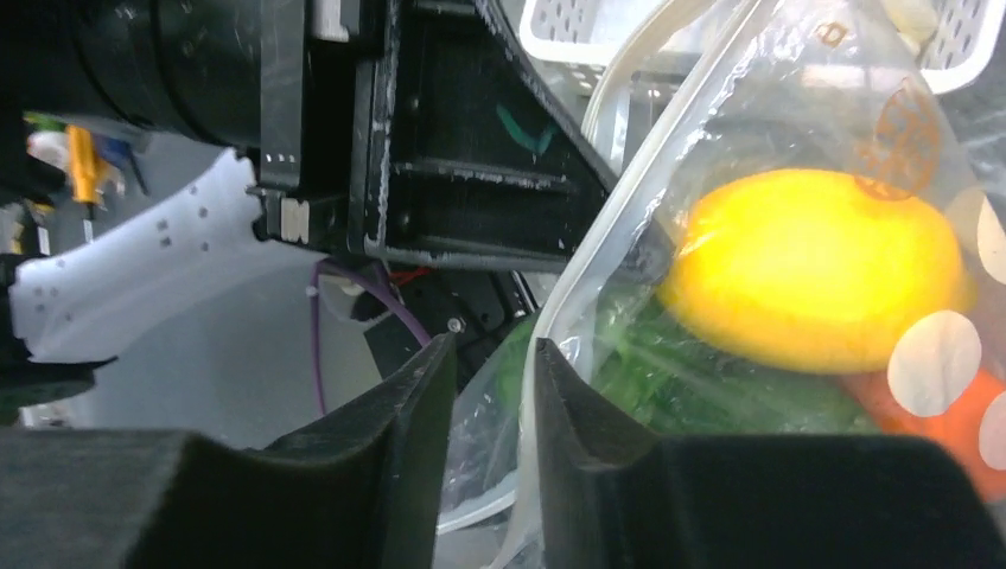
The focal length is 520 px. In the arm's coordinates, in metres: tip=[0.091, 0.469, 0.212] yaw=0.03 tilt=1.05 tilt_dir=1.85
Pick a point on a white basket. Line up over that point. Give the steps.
White basket: at (574, 30)
Where the gripper would land: (626, 348)
Offset right in the picture ≈ -0.021 m
Offset up in the picture ≈ 0.202 m
Picture right, in the arm's axes = (cos(yaw), sin(yaw)) = (cos(0.03), sin(0.03)) = (1.000, 0.030)
Picture up, in the arm's axes = (-sin(yaw), cos(yaw)) = (-0.030, 1.000)
Move = offset right * picture right + offset up * picture up = -0.021 * (1.000, 0.030) + 0.202 * (-0.030, 1.000) = (-0.027, 0.201) m
New position = tip + move = (0.091, 0.469) + (-0.027, 0.201) = (0.064, 0.670) m
Length of the move = sqrt((-0.027)^2 + 0.201^2) = 0.203 m
Lined up before moving (within 0.02 m)? 0.203 >= 0.02, so no
